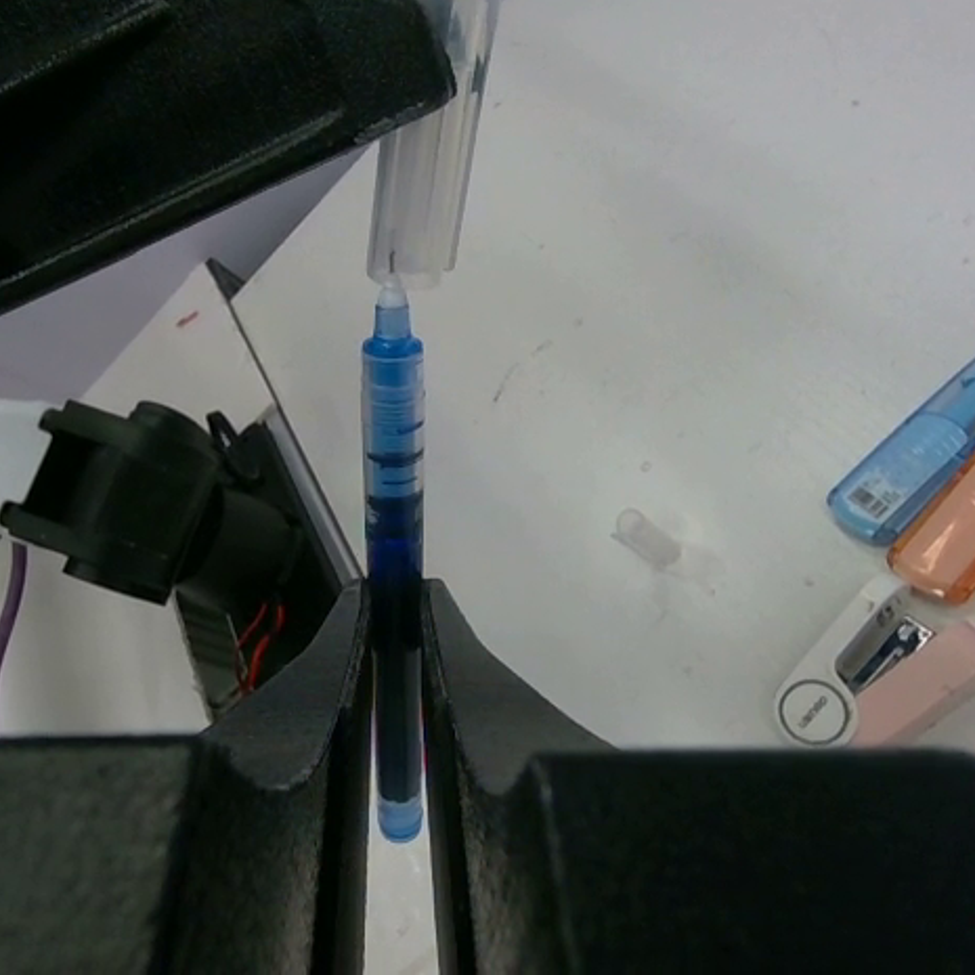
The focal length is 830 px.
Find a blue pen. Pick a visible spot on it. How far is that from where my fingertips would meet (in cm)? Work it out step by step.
Where the fingertips would meet: pixel (398, 583), depth ≈ 14.9 cm
Blue pen: pixel (885, 491), depth ≈ 28.8 cm
Ahead = object depth − fingertip depth = 28.8 − 14.9 = 13.9 cm
Right of the fingertips ≈ 17.0 cm
Down from the fingertips ≈ -1.5 cm
Distance = √(ahead² + right² + down²) = √(13.9² + 17.0² + (-1.5)²) = 22.0 cm
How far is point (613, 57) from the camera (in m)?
0.474
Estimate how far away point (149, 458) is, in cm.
37.3
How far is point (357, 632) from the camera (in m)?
0.121
